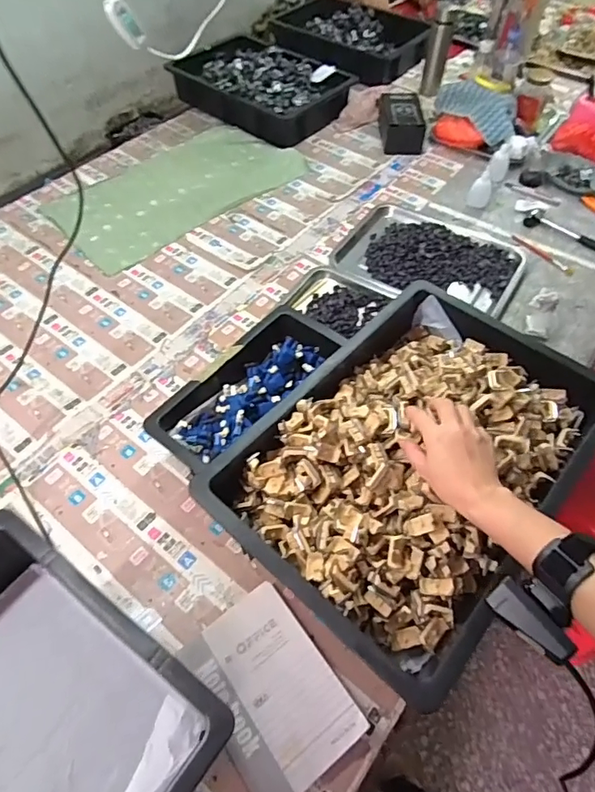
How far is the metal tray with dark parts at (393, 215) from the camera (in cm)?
105.1
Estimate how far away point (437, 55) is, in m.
1.374
